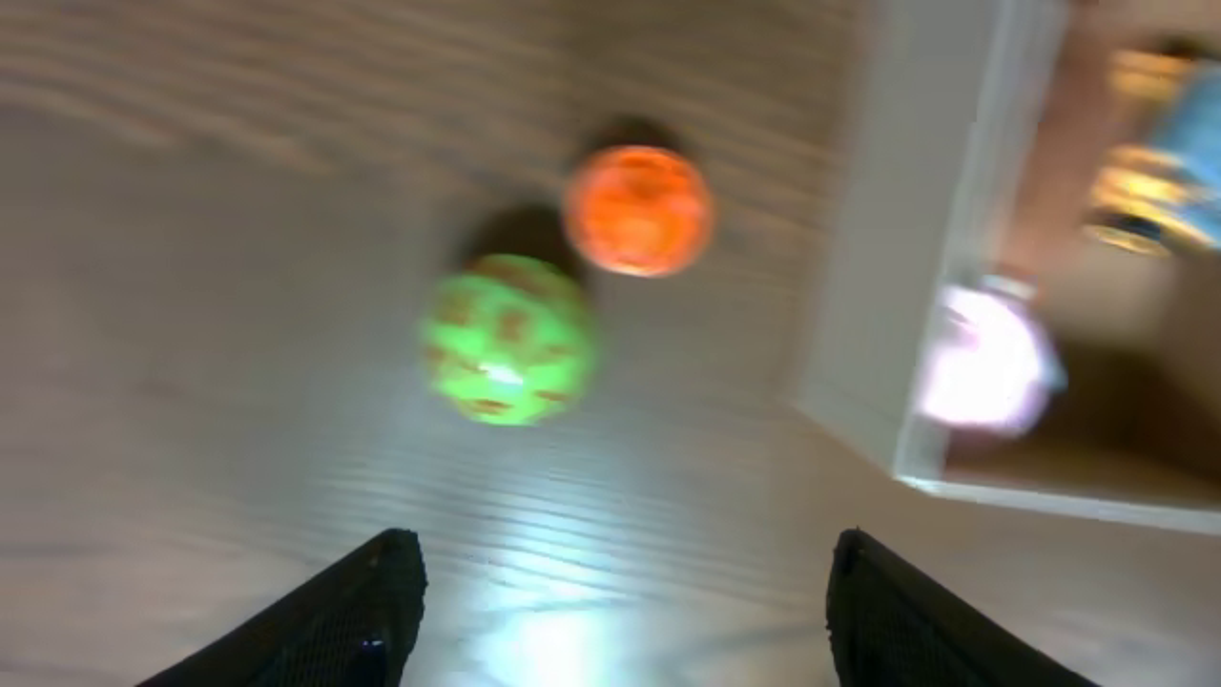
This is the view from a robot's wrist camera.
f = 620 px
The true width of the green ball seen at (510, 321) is 2.4 in.
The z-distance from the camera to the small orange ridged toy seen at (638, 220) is 9.9 in.
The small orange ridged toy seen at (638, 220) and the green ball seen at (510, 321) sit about 2.8 in from each other.
